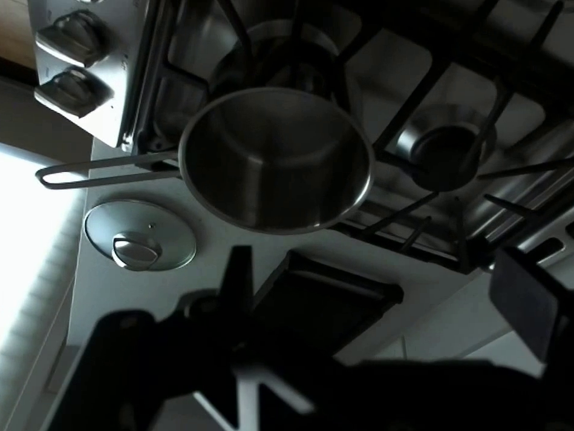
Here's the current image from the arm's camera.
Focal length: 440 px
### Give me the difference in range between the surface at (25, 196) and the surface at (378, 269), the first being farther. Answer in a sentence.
Relative to the surface at (378, 269), the surface at (25, 196) is further back by 0.605m.

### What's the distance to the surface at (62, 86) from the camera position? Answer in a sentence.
The picture puts the surface at (62, 86) at a depth of 0.477m.

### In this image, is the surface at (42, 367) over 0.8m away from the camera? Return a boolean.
true

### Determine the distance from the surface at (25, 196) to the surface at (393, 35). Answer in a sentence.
The distance from the surface at (25, 196) to the surface at (393, 35) is 1.270m.

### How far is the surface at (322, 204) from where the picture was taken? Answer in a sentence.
Seen from the camera, the surface at (322, 204) lies at a depth of 0.457m.

